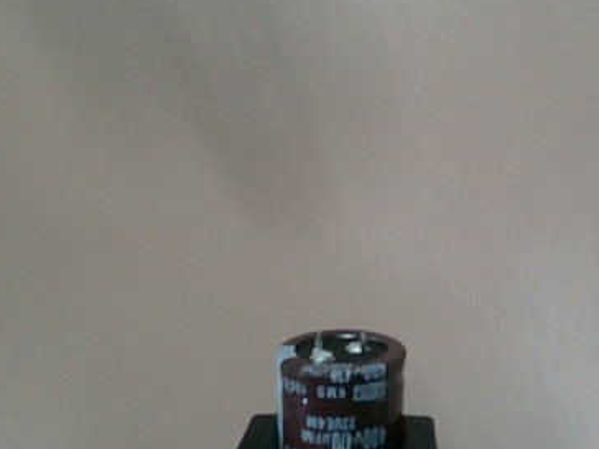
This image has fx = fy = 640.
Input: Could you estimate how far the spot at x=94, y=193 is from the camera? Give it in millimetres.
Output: 303 millimetres
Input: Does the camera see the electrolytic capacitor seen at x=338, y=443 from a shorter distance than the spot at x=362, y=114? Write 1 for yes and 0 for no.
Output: 1
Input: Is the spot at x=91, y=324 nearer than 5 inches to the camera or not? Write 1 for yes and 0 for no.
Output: 0
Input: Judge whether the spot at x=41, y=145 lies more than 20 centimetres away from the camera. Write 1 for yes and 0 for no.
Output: 1
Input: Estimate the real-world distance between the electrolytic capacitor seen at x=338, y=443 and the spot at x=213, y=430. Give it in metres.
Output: 0.195 metres
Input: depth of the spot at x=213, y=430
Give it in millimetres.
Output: 313 millimetres
